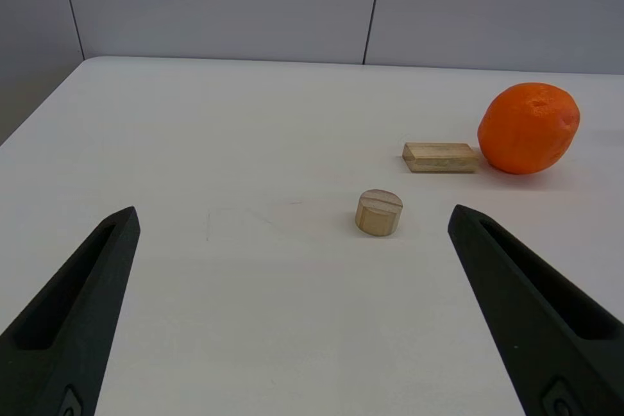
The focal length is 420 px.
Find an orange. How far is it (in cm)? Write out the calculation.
Position in the image: (528, 125)
Endpoints: (488, 108), (568, 147)
Size in pixels = sqrt((568 - 488)^2 + (147 - 108)^2) = 89 px
Real size ≈ 7.1 cm
Distance = focal length * real size / size in pixels = 420 * 7.1 / 89 = 33.5 cm
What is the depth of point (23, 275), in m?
0.263
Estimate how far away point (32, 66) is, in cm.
58.8
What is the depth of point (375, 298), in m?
0.259
